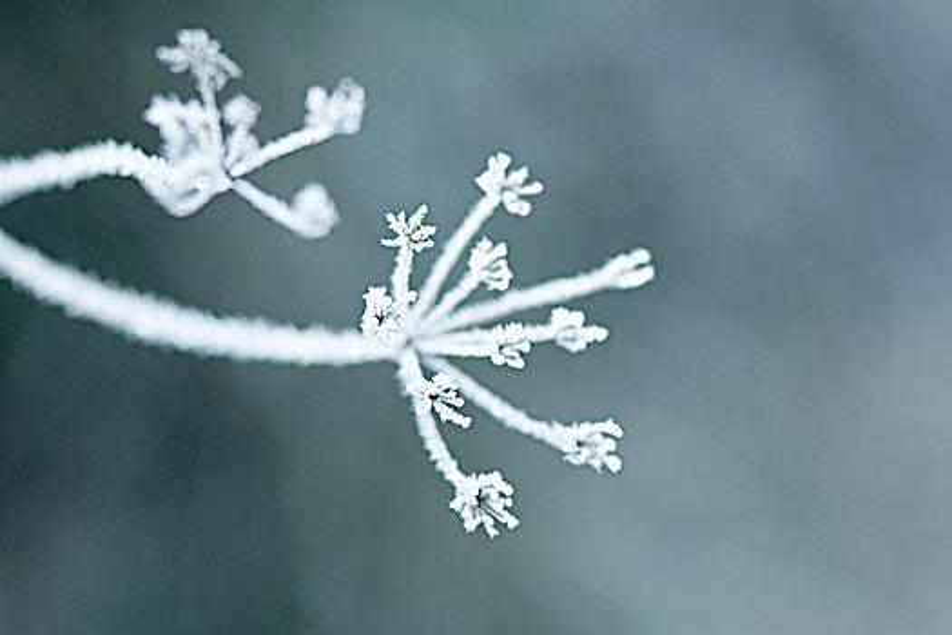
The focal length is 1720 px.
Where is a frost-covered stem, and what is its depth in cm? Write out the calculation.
Position in the image: (555, 291)
Edges: (425, 331), (650, 262)
Size in pixels = sqrt((650 - 425)^2 + (331 - 262)^2) = 235 px
Actual size: about 3.5 cm
Distance = focal length * actual size / size in pixels = 1720 * 3.5 / 235 = 25.6 cm
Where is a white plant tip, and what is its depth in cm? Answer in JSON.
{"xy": [200, 58], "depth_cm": 19.7}
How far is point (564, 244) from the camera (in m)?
0.281
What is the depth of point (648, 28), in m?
0.283
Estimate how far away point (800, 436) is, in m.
0.290
